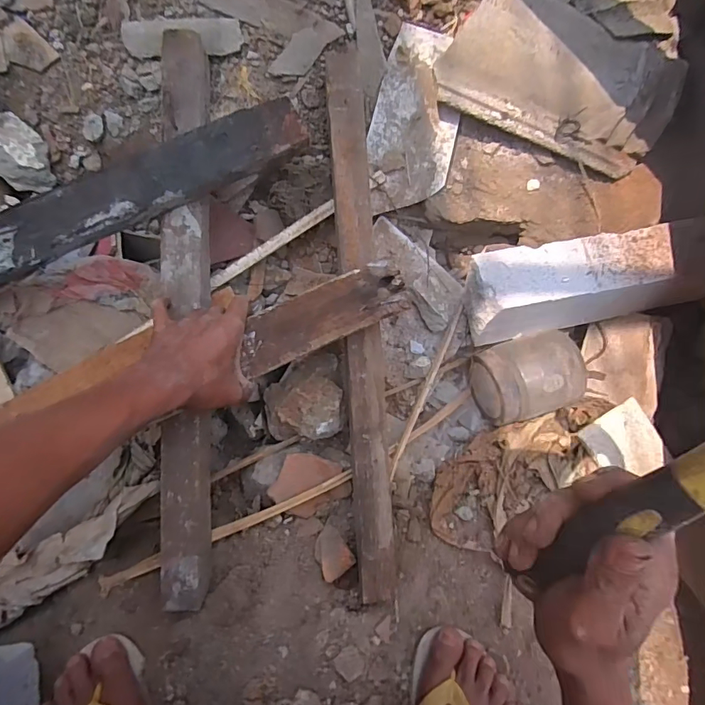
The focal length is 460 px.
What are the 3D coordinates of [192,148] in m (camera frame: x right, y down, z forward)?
(-0.153, -0.195, 0.436)

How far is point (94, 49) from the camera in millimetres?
516

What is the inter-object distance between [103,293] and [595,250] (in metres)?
0.587

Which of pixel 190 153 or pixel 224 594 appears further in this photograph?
pixel 224 594

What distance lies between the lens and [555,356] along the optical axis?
1.826ft

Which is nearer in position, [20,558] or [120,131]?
[20,558]

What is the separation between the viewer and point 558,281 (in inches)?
20.42

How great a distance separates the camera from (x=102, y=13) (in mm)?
508

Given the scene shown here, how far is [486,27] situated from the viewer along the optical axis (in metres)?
0.496

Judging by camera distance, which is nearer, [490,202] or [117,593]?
[117,593]

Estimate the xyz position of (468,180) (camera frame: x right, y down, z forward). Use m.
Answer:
(0.147, -0.217, 0.576)

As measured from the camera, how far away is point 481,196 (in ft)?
1.909

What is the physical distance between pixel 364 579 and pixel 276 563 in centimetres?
11.3

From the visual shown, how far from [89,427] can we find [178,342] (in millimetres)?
121

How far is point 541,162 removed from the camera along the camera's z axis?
573 mm

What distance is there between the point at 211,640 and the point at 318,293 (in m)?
0.378

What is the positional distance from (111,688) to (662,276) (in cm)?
73.7

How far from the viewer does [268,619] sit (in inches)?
19.34

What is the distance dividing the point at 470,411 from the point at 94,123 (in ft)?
1.913

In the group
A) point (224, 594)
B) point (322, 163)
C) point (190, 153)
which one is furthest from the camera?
point (322, 163)

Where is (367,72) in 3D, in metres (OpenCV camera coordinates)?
(0.018, -0.331, 0.541)

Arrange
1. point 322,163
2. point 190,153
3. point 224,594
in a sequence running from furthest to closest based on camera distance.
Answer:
point 322,163 → point 224,594 → point 190,153

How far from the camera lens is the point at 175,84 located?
0.467m
